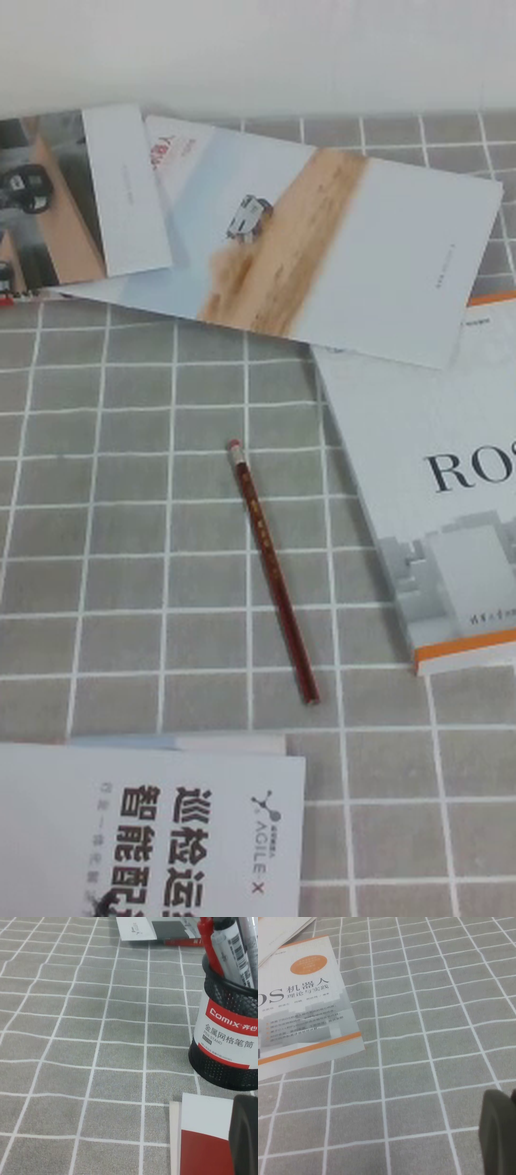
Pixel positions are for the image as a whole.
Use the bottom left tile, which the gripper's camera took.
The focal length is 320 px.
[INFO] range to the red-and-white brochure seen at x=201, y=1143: 24.6 centimeters
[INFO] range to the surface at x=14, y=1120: 26.3 centimeters
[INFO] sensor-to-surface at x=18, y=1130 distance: 25.6 centimeters
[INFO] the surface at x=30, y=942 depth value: 52.3 centimeters
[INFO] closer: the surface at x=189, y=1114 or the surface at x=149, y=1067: the surface at x=189, y=1114
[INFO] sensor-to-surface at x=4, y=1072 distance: 30.5 centimeters
